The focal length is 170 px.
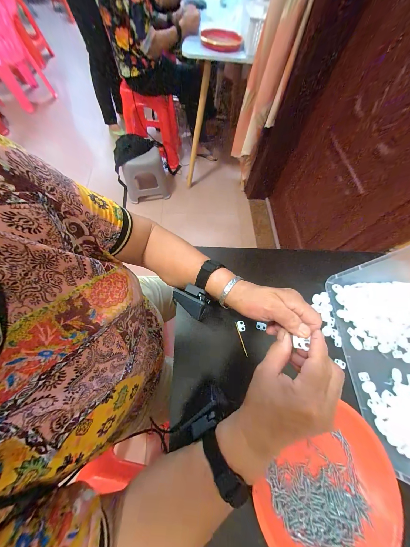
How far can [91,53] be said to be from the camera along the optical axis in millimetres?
1288

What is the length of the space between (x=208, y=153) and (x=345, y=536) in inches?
82.72

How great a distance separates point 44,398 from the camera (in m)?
0.156

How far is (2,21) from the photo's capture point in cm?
128.4

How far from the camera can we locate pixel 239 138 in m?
1.120

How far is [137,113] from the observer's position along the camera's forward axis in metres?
1.231

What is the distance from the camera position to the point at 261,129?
1.029 meters

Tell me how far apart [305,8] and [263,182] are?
0.793 m

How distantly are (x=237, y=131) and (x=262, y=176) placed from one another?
1.175 ft

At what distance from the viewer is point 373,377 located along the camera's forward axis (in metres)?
0.300

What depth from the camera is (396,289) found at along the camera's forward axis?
329mm

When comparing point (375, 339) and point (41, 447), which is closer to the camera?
point (41, 447)

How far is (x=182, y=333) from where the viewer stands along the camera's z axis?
1.087 feet

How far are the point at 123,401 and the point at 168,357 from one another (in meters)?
0.366

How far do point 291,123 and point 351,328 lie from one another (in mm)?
1106

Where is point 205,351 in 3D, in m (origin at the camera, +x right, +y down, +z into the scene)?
(0.001, 0.144, 0.322)

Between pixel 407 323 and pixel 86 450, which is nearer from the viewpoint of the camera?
pixel 86 450

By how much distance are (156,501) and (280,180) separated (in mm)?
1562

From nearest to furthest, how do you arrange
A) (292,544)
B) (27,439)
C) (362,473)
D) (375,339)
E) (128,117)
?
(27,439)
(292,544)
(362,473)
(375,339)
(128,117)

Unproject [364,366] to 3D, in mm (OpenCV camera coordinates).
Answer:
(280, 164, 305)

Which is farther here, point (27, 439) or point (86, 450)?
point (86, 450)

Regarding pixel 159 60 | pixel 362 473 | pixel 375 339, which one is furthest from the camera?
pixel 159 60

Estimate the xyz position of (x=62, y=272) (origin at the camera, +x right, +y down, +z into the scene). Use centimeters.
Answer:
(-15.8, -0.1, 19.3)
